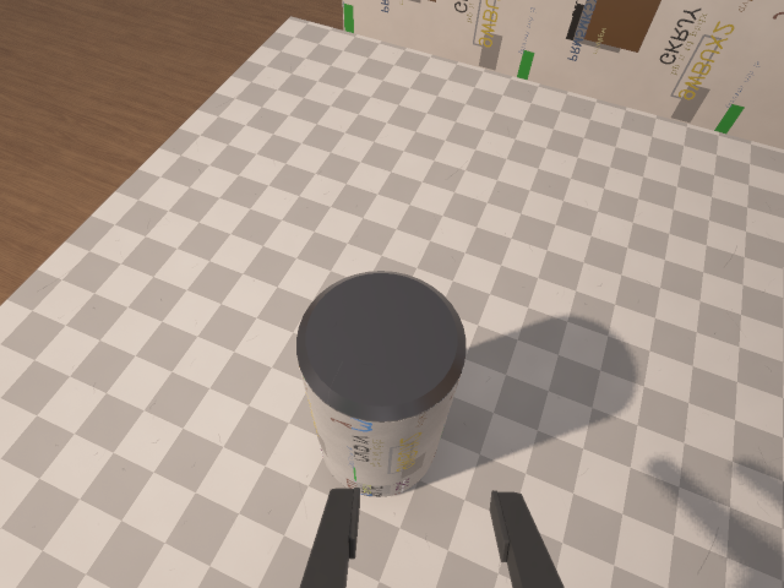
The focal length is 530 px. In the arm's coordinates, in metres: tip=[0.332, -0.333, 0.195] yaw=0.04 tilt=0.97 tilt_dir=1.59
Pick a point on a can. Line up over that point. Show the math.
Can: at (380, 376)
Where the gripper would land, going straight down: (400, 569)
Gap right in the image ≈ -0.012 m
Gap up in the image ≈ 0.050 m
Image right, in the arm's axes = (cos(yaw), sin(yaw)) = (cos(0.04), sin(0.04)) = (0.999, 0.040)
Image up, in the arm's axes = (-sin(yaw), cos(yaw)) = (-0.040, 0.999)
Move = gap right × image right + gap up × image up = -0.012 × (0.999, 0.040) + 0.050 × (-0.040, 0.999) = (-0.014, 0.049) m
Target = tip + move = (0.332, -0.333) + (-0.014, 0.049) = (0.318, -0.284) m
Distance to move = √((-0.014)² + 0.049²) = 0.051 m
Already lined up (within 0.02 m)? 0.051 ≥ 0.02, so no
